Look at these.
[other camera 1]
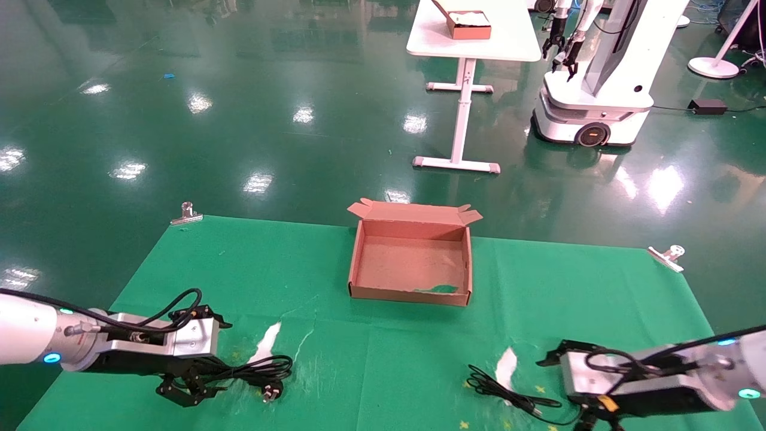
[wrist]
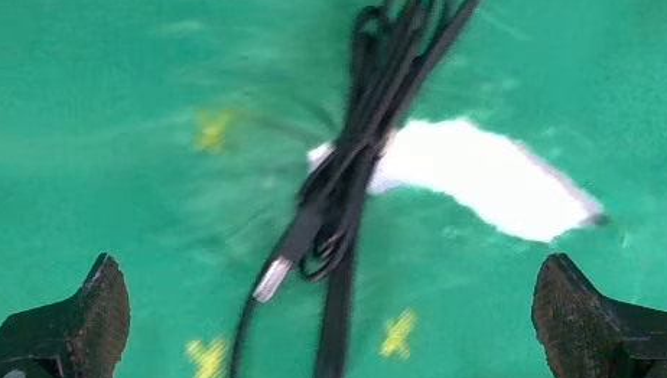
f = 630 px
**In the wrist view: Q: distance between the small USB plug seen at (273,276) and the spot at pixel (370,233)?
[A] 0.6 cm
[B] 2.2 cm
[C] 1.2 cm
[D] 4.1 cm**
D

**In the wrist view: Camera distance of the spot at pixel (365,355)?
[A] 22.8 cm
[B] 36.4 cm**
A

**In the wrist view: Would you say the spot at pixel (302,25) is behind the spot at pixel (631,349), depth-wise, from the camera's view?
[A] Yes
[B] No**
A

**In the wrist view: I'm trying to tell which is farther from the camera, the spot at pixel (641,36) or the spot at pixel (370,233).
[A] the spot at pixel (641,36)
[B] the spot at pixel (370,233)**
A

